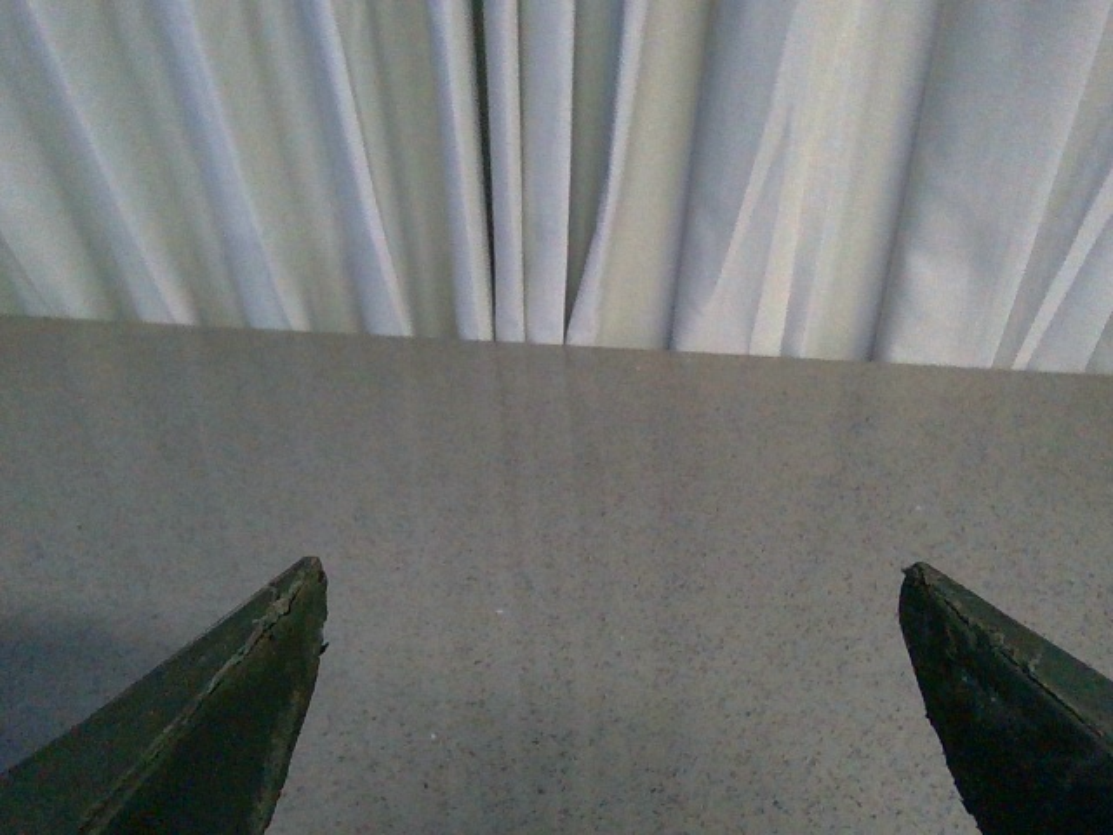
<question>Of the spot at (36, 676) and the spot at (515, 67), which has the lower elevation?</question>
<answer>the spot at (36, 676)</answer>
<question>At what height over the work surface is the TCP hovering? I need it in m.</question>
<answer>~0.230 meters</answer>
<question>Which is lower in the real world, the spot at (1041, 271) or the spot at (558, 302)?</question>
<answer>the spot at (558, 302)</answer>
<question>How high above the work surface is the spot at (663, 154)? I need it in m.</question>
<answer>~0.191 meters</answer>
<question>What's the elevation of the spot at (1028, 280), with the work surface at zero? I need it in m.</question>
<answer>~0.098 meters</answer>
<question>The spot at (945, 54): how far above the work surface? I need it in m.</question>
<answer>~0.265 meters</answer>
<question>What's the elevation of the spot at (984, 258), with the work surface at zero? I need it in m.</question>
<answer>~0.117 meters</answer>
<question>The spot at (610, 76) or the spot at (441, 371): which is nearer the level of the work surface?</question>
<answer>the spot at (441, 371)</answer>
